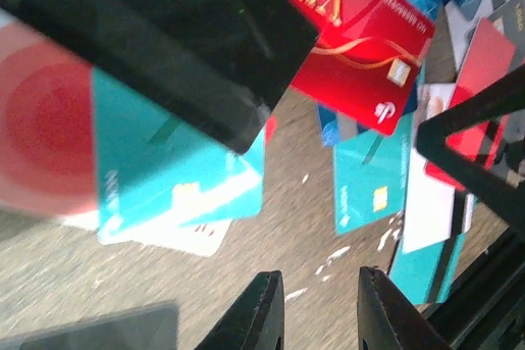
- If the camera pans right, does the red VIP credit card @ (361, 67) leave the frame earlier or later than whatever is at the centre right now?
- later
- Which way should the wrist shift in the image, right or left, to go from hovering above the teal card @ (164, 175) to hovering above the red VIP credit card @ (361, 67)?
- right
